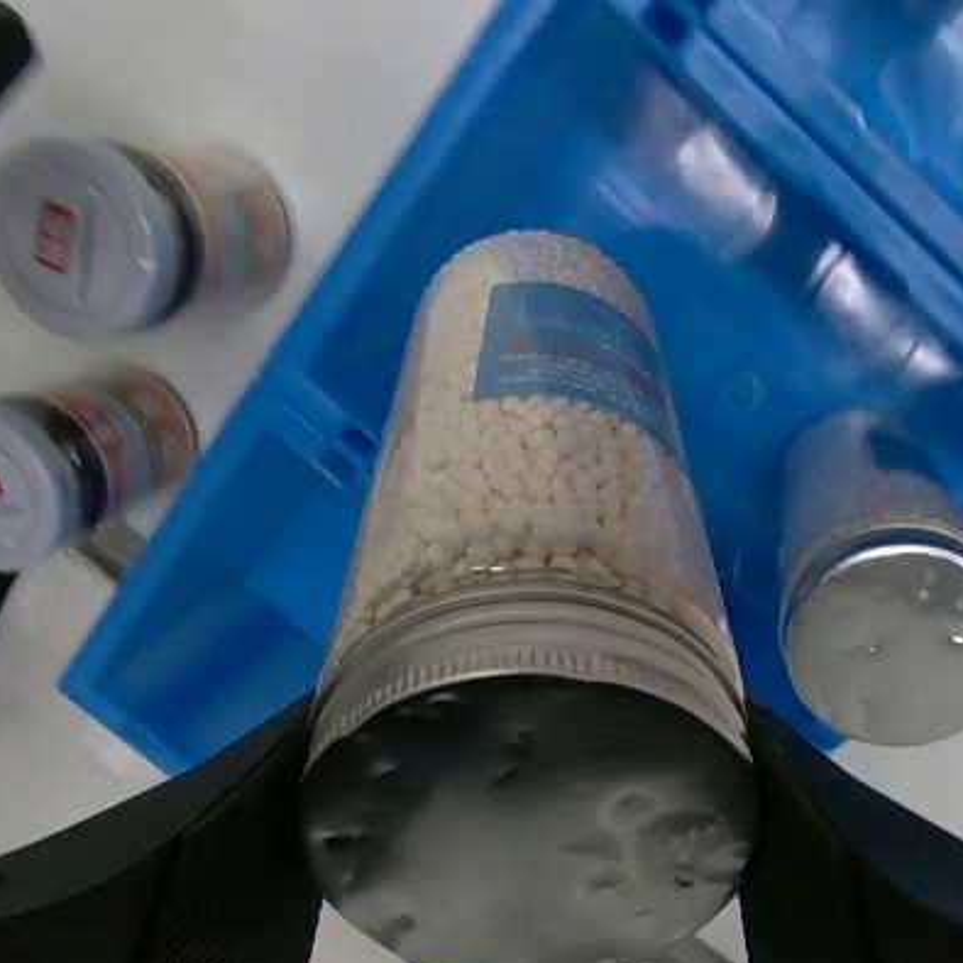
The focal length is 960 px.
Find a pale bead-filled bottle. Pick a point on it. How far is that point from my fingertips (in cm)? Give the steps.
Where the fingertips would meet: at (536, 708), depth ≈ 14.9 cm
Pale bead-filled bottle: at (531, 795), depth ≈ 11.2 cm
Forward = object depth − fingertip depth = 11.2 − 14.9 = -3.7 cm
Right of the fingertips ≈ 0.1 cm
Down from the fingertips ≈ 0.6 cm
Straight-line distance = √(forward² + right² + down²) = √((-3.7)² + 0.1² + 0.6²) = 3.7 cm
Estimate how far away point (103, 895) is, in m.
0.074
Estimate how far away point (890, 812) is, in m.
0.097
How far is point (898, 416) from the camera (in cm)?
36.0
